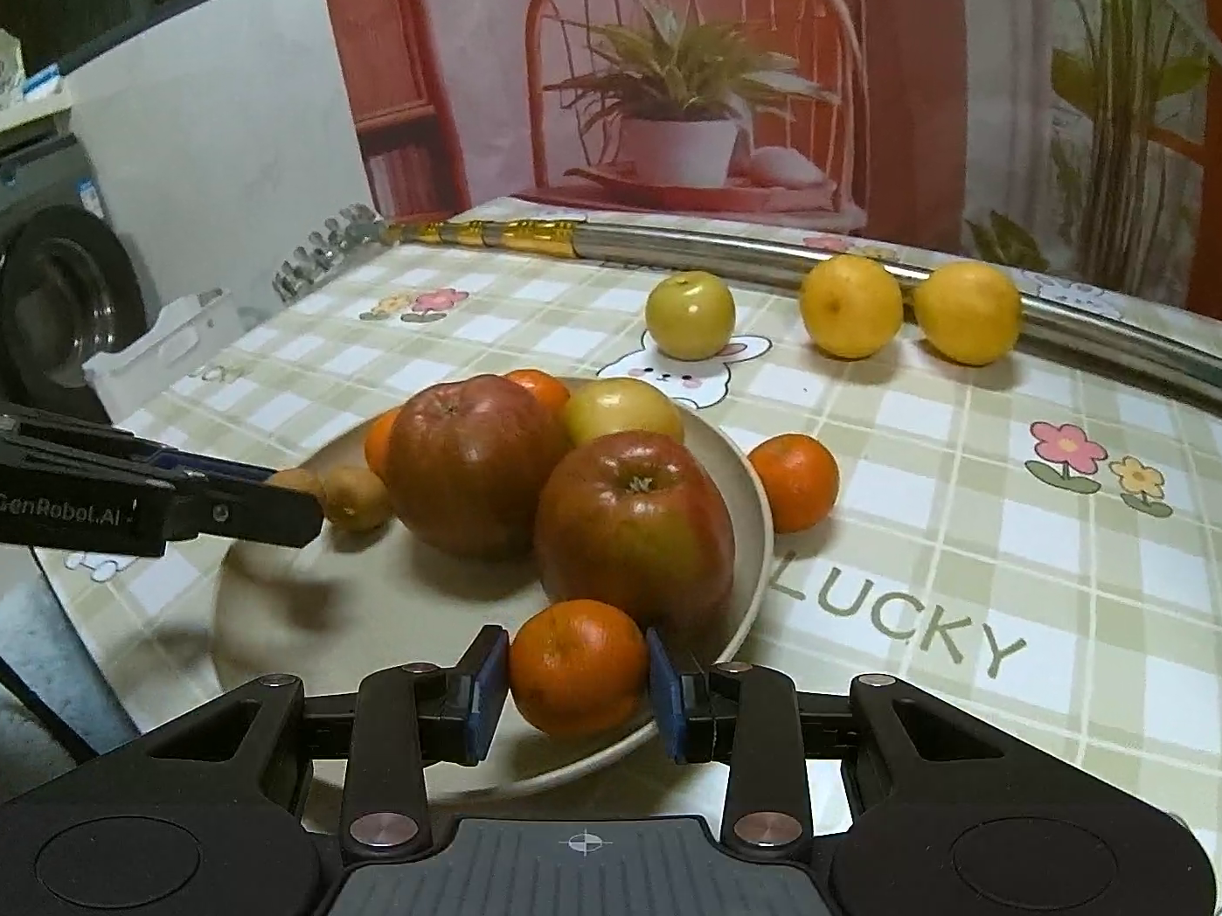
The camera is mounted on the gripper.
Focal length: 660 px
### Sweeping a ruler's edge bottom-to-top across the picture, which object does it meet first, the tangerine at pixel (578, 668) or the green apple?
The tangerine.

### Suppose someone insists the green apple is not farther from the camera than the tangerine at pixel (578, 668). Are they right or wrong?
Wrong.

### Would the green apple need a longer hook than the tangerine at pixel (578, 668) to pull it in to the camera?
Yes.

